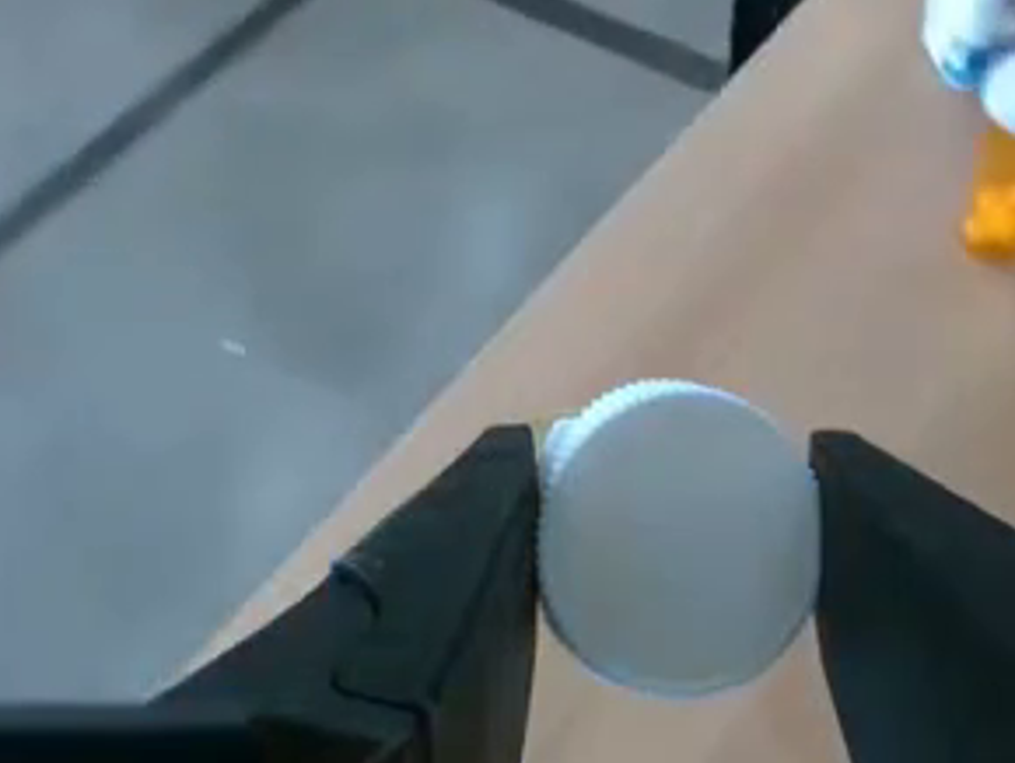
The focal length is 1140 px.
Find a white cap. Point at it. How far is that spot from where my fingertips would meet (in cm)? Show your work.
Where the fingertips would meet: pixel (693, 488), depth ~ 11.0 cm
White cap: pixel (673, 537), depth ~ 9.1 cm
Ahead = object depth - fingertip depth = 9.1 - 11.0 = -1.9 cm
Right of the fingertips ~ -0.3 cm
Down from the fingertips ~ 0.1 cm
Total distance = sqrt(ahead**2 + right**2 + down**2) = sqrt((-1.9)**2 + (-0.3)**2 + 0.1**2) = 1.9 cm
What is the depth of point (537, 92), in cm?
182.5
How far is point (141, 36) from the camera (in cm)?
201.7
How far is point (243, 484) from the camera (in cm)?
144.7
